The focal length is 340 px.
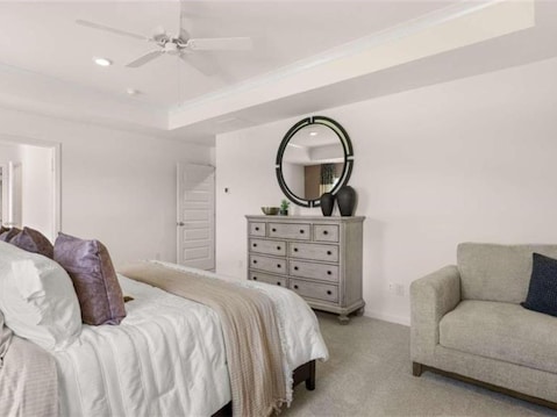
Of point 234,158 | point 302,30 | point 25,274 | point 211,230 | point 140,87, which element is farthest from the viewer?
point 211,230

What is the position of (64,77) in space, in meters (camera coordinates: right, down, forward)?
(-2.32, -1.43, 3.65)

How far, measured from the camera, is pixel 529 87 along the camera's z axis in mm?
2759

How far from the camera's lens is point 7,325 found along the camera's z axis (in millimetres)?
1305

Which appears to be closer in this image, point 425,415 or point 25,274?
point 25,274

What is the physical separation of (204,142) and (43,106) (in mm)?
2520

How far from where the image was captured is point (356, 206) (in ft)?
12.3

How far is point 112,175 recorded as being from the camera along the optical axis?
16.1 feet

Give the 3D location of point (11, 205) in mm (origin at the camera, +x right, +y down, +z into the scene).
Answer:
(-4638, -60, 5825)

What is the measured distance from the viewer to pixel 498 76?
289 cm

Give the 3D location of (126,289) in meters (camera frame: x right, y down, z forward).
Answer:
(-0.98, 0.52, 2.15)

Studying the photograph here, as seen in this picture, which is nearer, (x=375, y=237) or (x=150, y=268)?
(x=150, y=268)

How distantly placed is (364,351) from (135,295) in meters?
1.82

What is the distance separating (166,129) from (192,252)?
217 centimetres

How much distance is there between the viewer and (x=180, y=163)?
5767 millimetres

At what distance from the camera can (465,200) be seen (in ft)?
10.0

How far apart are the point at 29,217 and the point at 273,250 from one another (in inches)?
166

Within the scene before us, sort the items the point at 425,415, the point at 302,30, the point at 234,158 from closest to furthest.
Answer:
the point at 425,415 < the point at 302,30 < the point at 234,158

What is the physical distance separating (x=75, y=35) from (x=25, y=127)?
199 centimetres

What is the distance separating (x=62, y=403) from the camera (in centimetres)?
115

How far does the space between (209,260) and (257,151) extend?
2530 mm

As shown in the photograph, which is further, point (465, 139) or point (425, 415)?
point (465, 139)

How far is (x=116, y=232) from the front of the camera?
4.94 metres
